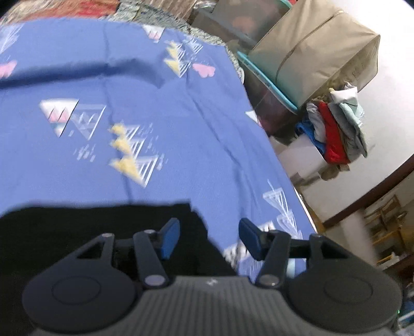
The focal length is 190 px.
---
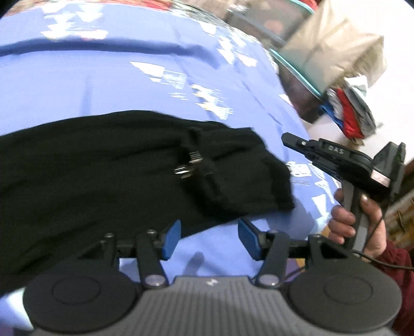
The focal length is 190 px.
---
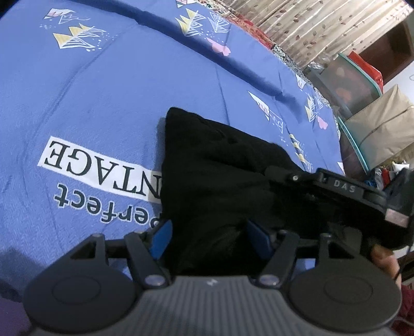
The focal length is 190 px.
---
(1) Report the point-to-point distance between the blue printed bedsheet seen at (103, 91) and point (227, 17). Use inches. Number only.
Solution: 23.5
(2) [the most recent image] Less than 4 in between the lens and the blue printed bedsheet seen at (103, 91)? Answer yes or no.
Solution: No
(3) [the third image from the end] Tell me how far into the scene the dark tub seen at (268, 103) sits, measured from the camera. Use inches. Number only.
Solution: 25.0
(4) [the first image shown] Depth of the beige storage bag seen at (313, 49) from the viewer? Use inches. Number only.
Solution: 18.8
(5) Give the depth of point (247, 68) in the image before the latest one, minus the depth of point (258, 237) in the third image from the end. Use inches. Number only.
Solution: 22.0
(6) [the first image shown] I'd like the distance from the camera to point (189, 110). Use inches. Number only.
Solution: 18.5
